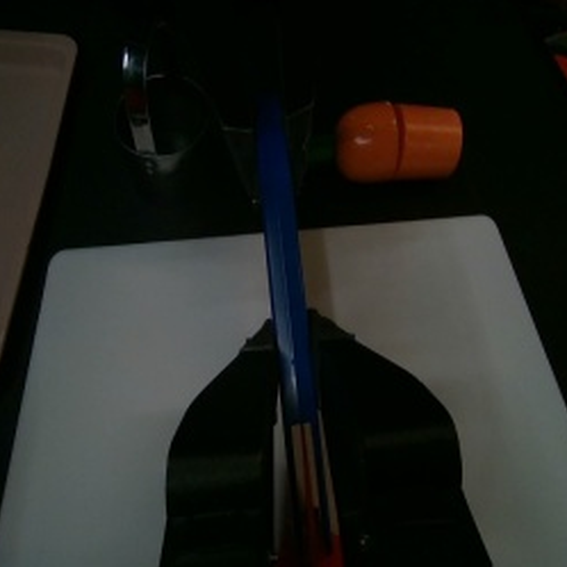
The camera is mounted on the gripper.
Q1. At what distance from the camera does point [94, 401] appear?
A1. Around 149mm.

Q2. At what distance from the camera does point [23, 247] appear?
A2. Around 165mm.

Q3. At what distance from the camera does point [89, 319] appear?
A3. Around 162mm.

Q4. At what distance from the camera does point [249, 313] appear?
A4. Around 166mm.

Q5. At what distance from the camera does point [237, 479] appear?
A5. Around 70mm.

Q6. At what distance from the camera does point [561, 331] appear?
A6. Around 171mm.

